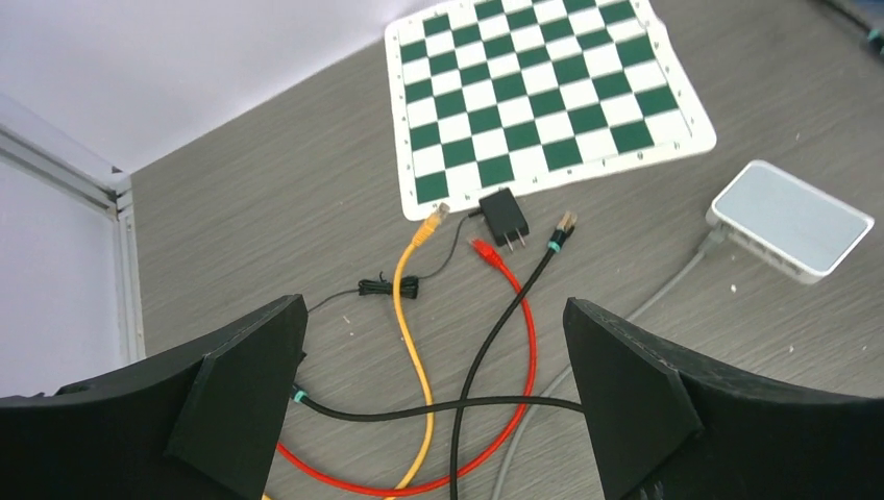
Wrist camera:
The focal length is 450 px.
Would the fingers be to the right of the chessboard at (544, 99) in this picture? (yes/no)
No.

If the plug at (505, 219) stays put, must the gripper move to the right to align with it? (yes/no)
Yes.

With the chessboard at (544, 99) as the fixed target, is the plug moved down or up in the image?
Up.

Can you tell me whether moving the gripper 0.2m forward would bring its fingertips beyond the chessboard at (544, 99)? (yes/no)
No.

